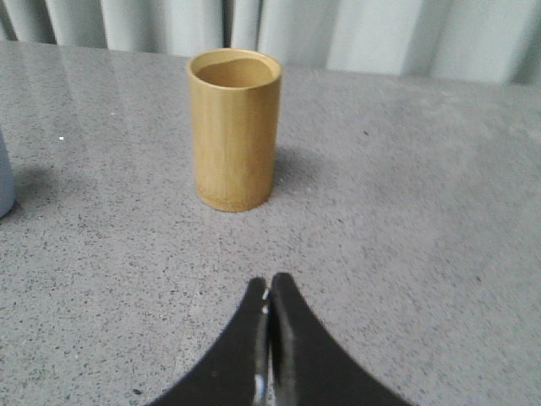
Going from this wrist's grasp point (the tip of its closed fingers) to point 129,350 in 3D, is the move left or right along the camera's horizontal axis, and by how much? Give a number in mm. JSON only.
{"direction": "left", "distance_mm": 97}

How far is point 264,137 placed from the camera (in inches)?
14.33

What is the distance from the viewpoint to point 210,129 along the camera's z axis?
342 millimetres

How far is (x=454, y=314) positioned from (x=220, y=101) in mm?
247

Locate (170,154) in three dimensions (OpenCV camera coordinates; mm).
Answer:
(-110, -44, 470)

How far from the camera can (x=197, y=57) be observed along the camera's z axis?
14.52 inches

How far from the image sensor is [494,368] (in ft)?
0.97

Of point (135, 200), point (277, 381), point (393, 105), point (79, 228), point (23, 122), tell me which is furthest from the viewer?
point (393, 105)

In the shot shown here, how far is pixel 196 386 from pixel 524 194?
49.0cm

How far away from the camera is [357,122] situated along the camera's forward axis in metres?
0.56

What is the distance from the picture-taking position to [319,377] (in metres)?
0.07

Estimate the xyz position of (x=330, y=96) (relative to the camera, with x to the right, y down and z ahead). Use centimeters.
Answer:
(9.3, -14.3, 61.2)

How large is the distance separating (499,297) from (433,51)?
48.3 centimetres

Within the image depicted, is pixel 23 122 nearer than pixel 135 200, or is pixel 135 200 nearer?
pixel 135 200

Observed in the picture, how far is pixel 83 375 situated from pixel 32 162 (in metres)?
0.26

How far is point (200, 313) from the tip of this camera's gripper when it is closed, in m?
0.21

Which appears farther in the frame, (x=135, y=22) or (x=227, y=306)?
(x=135, y=22)

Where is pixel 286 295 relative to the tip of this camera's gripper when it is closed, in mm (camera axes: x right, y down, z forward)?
(1, -7, -16)

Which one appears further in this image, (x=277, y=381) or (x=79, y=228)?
(x=79, y=228)

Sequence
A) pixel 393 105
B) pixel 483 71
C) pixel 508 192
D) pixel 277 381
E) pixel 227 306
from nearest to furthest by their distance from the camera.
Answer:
pixel 277 381, pixel 227 306, pixel 508 192, pixel 393 105, pixel 483 71

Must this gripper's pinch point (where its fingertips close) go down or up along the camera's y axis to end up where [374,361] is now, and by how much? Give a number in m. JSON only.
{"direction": "down", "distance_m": 0.086}

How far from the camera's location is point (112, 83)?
0.59 meters

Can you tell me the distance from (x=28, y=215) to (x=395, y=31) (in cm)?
56.5

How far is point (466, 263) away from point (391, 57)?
1.360ft

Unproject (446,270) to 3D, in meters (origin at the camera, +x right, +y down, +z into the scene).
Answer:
(0.156, 0.067, 0.364)

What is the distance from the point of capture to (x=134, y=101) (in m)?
0.56

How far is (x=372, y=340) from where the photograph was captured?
0.31 metres
